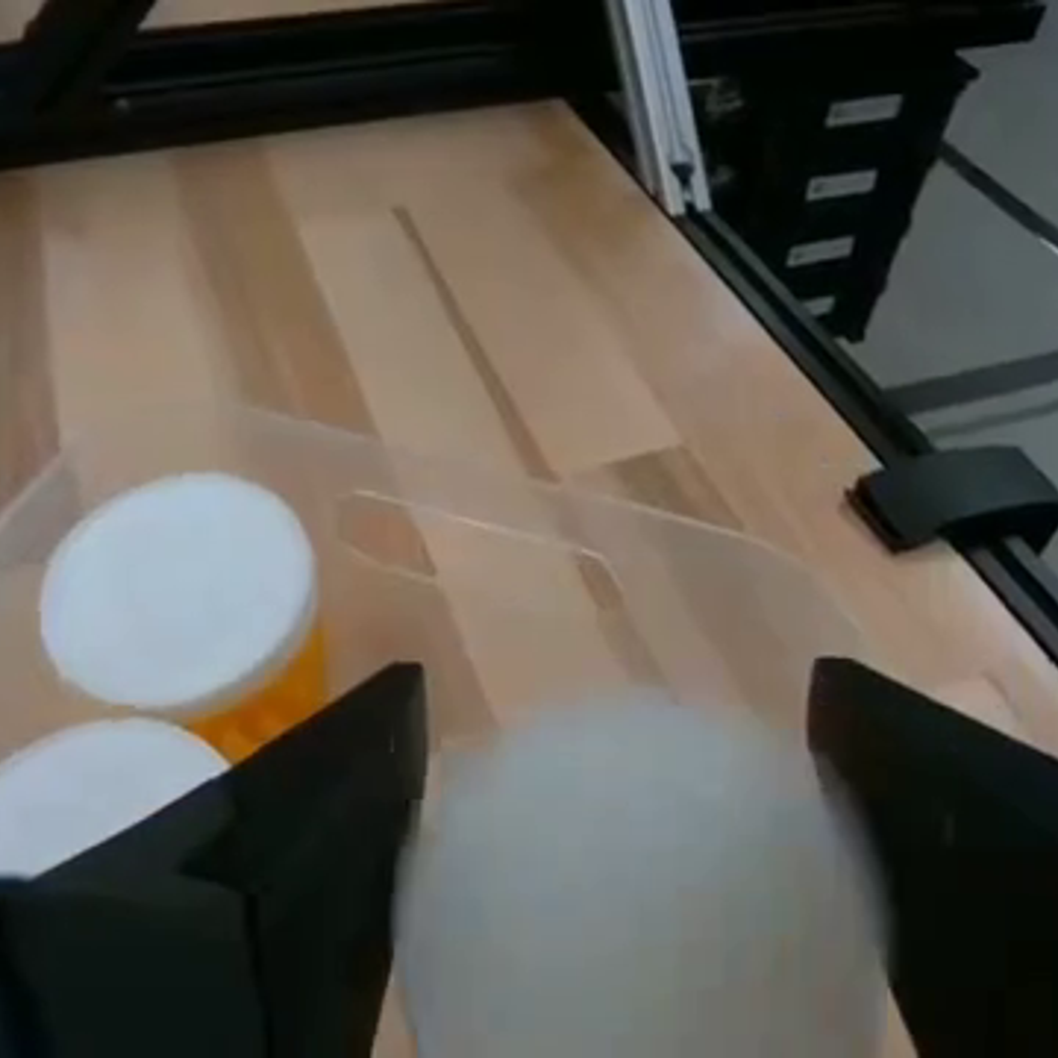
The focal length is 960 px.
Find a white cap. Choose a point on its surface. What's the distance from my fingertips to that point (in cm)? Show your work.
Where the fingertips would meet: at (630, 705), depth ≈ 11.0 cm
White cap: at (177, 601), depth ≈ 15.1 cm
Forward = object depth - fingertip depth = 15.1 - 11.0 = 4.1 cm
Right of the fingertips ≈ -6.8 cm
Down from the fingertips ≈ -0.9 cm
Straight-line distance = √(forward² + right² + down²) = √(4.1² + (-6.8)² + (-0.9)²) = 8.0 cm
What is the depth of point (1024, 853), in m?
0.066
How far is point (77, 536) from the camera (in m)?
0.159
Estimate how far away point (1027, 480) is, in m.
0.273
